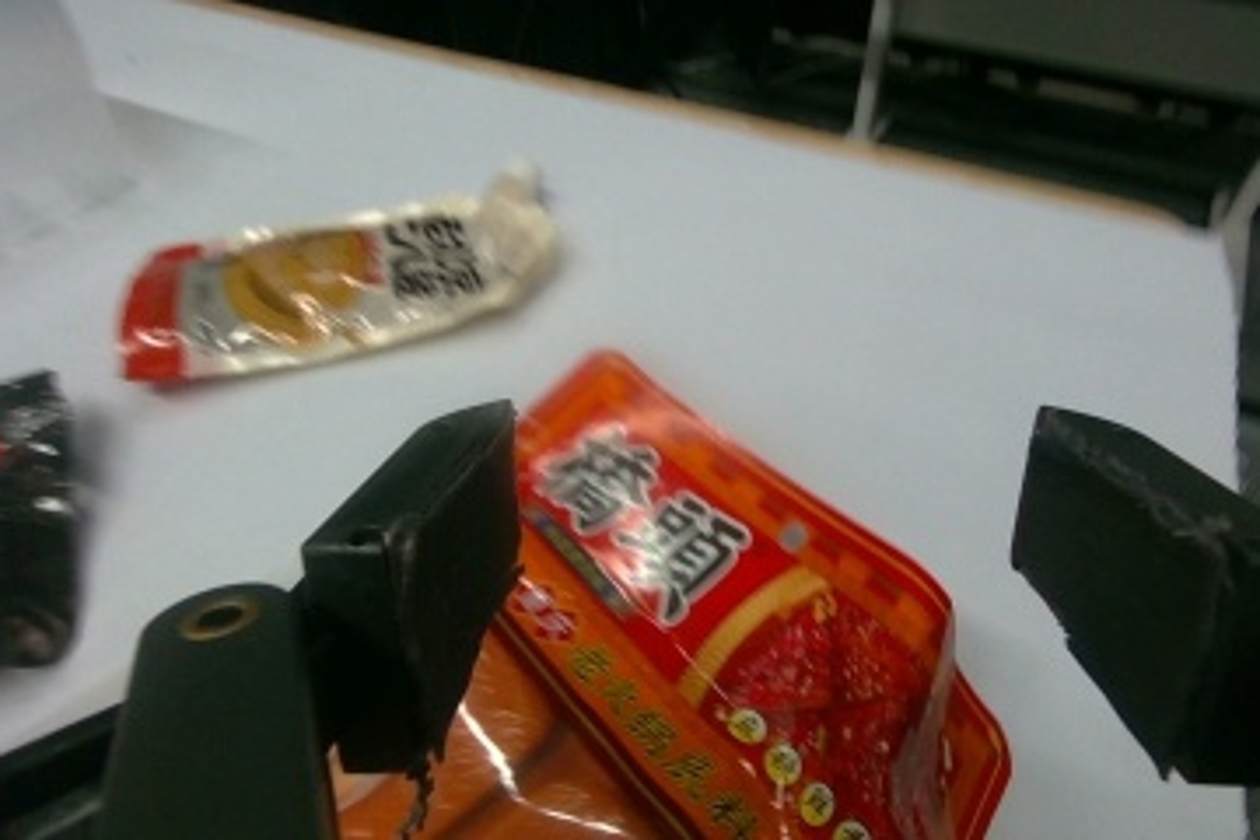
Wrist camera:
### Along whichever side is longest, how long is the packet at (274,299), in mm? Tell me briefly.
The estimate for the length of the packet at (274,299) is 159 millimetres.

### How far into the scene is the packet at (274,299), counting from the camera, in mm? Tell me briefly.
The packet at (274,299) appears at a camera distance of 278 millimetres.

